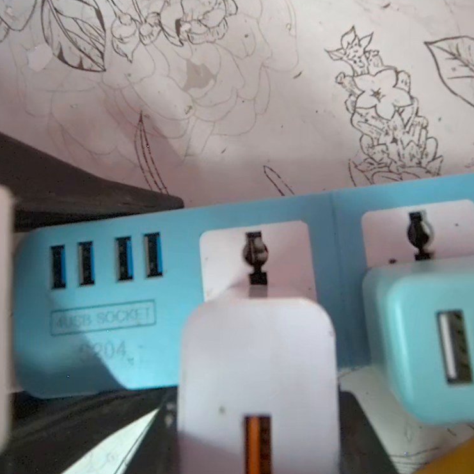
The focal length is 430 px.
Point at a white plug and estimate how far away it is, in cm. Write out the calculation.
Pixel: (259, 368)
Opposite edges: (178, 424), (338, 424)
Apparent span = 338 - 178 = 160 px
Physical span ≈ 2.8 cm
Distance = focal length * physical span / apparent span = 430 * 2.8 / 160 = 7.5 cm
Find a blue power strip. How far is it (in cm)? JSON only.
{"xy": [97, 336], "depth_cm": 11.9}
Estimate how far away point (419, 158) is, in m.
0.16
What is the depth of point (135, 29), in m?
0.18
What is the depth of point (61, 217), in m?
0.12
